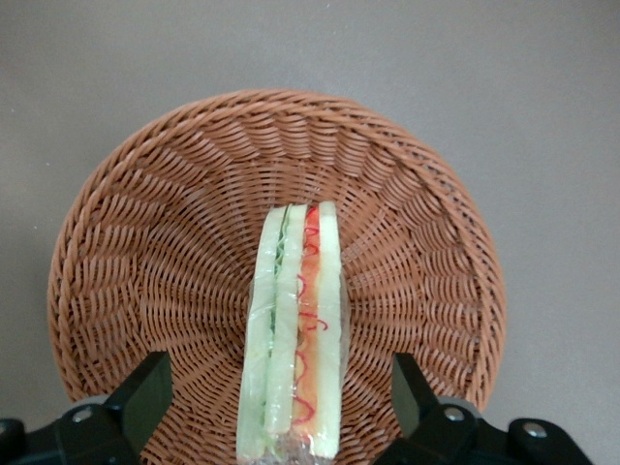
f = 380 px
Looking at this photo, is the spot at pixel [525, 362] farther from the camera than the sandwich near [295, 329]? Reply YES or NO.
YES
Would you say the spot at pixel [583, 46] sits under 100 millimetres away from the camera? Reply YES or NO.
NO
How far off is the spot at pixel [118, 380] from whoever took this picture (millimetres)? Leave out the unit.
270
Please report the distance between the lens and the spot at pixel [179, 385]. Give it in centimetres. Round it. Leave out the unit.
29
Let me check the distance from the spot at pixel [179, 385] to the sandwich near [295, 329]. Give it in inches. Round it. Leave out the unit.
6
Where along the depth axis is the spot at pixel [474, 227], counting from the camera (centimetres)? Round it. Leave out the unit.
23
